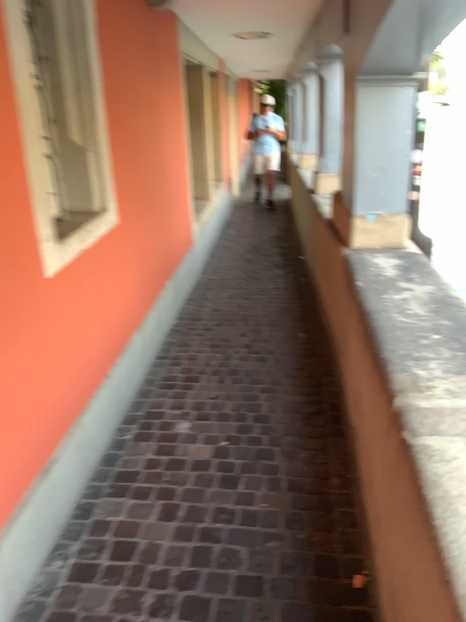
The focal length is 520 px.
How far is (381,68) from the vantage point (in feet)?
7.89

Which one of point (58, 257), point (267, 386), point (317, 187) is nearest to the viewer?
point (58, 257)

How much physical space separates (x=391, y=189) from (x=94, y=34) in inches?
64.7

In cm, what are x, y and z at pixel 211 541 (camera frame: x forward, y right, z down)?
(182, -8, 81)

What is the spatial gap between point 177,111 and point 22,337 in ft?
9.90

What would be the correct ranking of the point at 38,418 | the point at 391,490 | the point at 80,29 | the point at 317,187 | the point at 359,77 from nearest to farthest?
the point at 391,490, the point at 38,418, the point at 80,29, the point at 359,77, the point at 317,187

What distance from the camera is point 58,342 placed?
75.8 inches

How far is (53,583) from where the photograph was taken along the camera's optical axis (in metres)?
1.69

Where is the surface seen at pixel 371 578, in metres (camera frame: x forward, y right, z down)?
(1.65, 0.43, 0.85)

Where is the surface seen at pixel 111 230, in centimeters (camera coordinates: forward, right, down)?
(256, -60, -39)

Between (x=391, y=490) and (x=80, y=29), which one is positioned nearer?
(x=391, y=490)

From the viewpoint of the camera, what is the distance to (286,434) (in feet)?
7.90

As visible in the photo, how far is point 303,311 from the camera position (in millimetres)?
3873

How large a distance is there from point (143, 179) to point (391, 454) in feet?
7.71

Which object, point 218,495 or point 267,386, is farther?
point 267,386

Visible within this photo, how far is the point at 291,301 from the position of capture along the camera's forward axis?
4.09 meters

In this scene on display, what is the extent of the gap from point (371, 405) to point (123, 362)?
1.48 metres

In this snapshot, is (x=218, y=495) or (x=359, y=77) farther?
(x=359, y=77)

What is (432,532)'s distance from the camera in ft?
3.30

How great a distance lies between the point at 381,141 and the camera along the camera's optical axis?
2713 millimetres

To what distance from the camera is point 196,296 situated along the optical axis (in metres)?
4.22

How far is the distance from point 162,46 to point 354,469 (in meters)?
3.02

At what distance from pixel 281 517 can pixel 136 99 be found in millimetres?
2344
